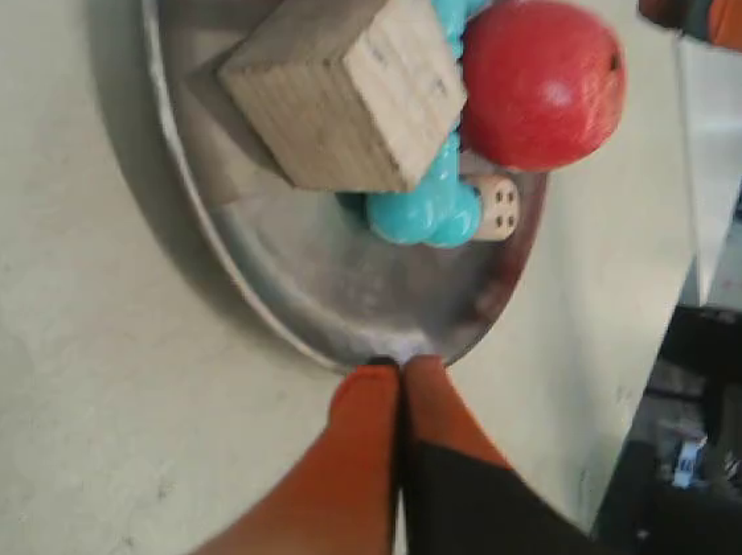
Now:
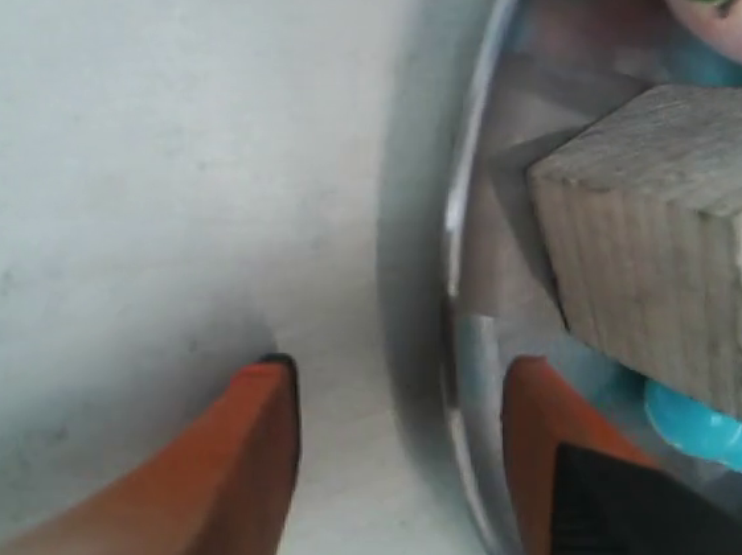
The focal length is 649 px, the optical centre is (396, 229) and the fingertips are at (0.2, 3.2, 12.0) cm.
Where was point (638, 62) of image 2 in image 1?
out of view
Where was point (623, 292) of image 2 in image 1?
[310, 137]
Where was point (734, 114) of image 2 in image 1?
out of view
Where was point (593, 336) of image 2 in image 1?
[308, 180]
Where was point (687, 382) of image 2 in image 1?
[368, 181]
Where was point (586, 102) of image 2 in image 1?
[244, 16]
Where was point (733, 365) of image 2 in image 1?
[383, 156]
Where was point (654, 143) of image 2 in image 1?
[293, 29]
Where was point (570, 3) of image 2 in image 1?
out of view
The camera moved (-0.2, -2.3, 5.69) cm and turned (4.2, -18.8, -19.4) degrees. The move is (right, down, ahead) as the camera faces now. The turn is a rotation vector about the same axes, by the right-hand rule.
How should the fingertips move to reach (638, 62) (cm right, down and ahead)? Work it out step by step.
In image 1: out of view, so can't triangulate
Depth ≈ 15.8 cm
Right of the camera = (x - centre x) * depth / focal length = (638 - 396) * 15.8 / 649 = 5.9 cm
Down from the camera = (y - centre y) * depth / focal length = (62 - 229) * 15.8 / 649 = -4.1 cm
From the fingertips = (right, down, depth) - fingertips = (5.9, -4.1, 15.8) - (0.2, 3.2, 12.0) = (5.7, -7.3, 3.8) cm
Between the fingers? no
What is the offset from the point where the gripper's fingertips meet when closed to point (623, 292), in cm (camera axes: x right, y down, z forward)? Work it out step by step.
In image 1: (310, 137)
Lens distortion: small
Corrected for the turn = (310, 137) rotated by (-4.2, 18.8, 19.4) degrees = (549, 196)
Parallax in y = 196 - 292 = -96 px
Pixels from centre = 196 - 229 = -33 px
Depth = (focal length * move down - pixels from centre * move ahead) / parallax = (649 * (-2.3) - (-33) * 5.69) / (-96) = (-1492.7 - (-187.77)) / (-96) = -1304.93 / (-96) = 13.6 cm
Right of the camera = (x - centre x) * depth / focal length = (623 - 396) * 13.6 / 649 = 4.8 cm
Down from the camera = (y - centre y) * depth / focal length = (292 - 229) * 13.6 / 649 = 1.3 cm
From the fingertips = (right, down, depth) - fingertips = (4.8, 1.3, 13.6) - (0.2, 3.2, 12.0) = (4.6, -1.9, 1.6) cm
Between the fingers? no
